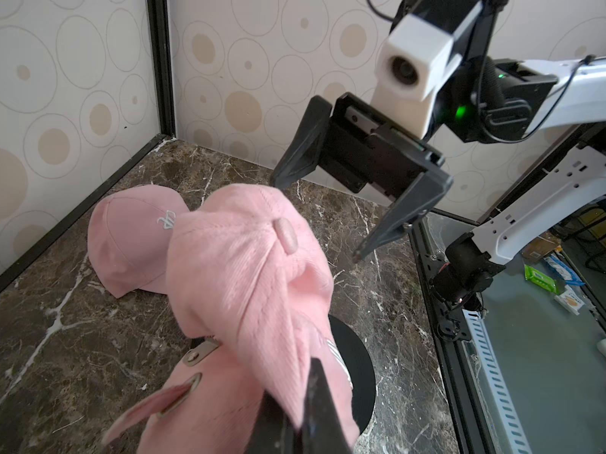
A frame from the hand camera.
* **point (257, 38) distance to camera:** 58.7 centimeters
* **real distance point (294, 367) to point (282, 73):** 68.5 centimeters
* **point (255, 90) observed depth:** 66.1 centimeters
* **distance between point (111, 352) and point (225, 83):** 60.5 centimeters
